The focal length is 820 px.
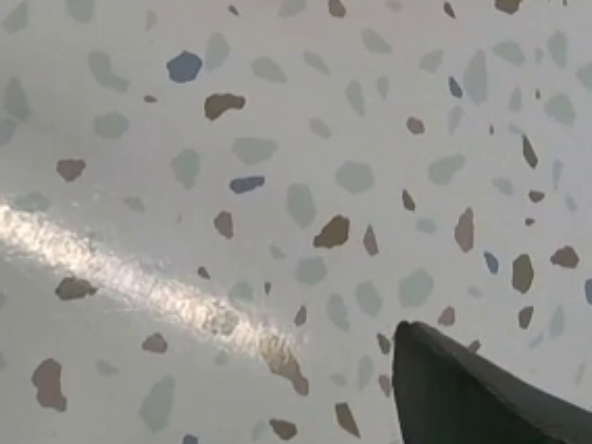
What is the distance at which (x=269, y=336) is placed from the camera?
334 mm

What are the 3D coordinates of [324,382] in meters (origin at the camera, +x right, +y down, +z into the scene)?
(0.011, 0.067, 0.346)

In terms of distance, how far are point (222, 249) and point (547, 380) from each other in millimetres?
186

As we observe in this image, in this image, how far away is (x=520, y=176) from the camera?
413mm

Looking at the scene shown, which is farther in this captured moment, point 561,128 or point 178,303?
point 561,128

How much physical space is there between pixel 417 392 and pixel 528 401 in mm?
31

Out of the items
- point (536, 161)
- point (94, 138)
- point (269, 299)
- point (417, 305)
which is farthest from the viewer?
point (536, 161)

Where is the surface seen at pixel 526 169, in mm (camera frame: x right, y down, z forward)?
(112, -26, 416)

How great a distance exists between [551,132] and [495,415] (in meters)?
0.34

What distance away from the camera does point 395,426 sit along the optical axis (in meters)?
0.36

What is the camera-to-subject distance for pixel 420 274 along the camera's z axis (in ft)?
1.24

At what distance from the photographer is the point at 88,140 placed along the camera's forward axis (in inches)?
11.81

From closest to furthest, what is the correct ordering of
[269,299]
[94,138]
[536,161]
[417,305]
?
1. [94,138]
2. [269,299]
3. [417,305]
4. [536,161]

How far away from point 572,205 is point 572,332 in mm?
64

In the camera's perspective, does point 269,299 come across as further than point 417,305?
No

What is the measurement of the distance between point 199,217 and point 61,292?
0.205ft

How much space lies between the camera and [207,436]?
0.32 meters

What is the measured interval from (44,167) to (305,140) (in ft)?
0.37

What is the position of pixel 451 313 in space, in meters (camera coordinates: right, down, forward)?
(0.070, 0.042, 0.384)

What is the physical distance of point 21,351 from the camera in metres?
0.28

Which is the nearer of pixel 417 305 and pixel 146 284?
pixel 146 284

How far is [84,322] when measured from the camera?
29.4 centimetres

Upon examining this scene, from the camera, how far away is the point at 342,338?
1.156ft
